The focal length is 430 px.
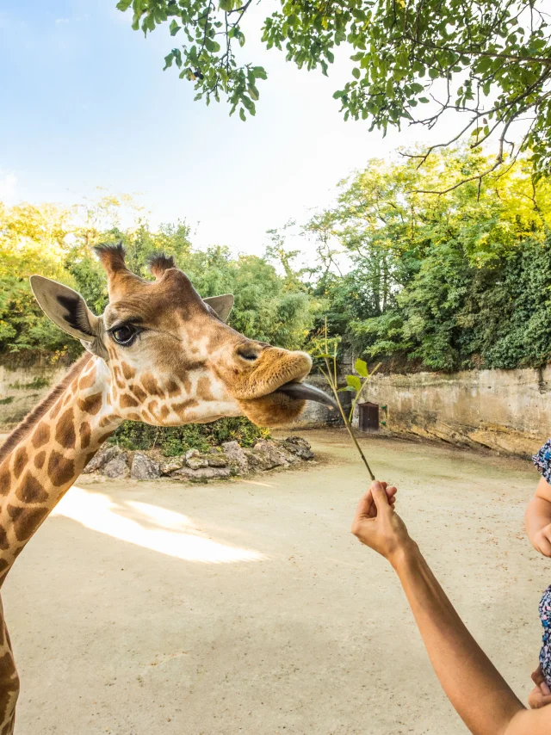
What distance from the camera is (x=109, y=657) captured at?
3.18 metres

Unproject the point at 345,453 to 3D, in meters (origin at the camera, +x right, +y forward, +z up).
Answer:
(2.10, 12.85, -2.59)

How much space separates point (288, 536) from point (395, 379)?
38.8 feet

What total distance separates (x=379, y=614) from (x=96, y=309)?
364 inches

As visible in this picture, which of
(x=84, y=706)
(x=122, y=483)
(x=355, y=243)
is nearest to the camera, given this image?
(x=84, y=706)

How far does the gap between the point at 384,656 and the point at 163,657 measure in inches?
65.7

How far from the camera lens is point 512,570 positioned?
16.1 feet

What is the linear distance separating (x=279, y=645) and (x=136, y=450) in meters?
6.88

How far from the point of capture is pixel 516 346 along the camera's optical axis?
12.1 metres

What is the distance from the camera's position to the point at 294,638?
3.48 metres

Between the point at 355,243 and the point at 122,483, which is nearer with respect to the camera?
the point at 122,483

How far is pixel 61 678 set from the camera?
116 inches

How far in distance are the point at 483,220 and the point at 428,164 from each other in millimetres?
4601

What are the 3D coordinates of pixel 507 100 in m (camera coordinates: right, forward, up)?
(2.30, 4.25, 2.65)

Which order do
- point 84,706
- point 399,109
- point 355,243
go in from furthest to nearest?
1. point 355,243
2. point 399,109
3. point 84,706

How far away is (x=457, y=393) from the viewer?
13992 mm

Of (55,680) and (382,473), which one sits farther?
(382,473)

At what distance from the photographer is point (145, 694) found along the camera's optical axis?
2826 mm

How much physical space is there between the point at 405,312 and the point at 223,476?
1020 centimetres

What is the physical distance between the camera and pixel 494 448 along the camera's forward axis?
1273 cm

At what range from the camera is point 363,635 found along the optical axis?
354 centimetres

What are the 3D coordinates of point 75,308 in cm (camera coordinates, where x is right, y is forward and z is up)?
(-68, 146, 20)
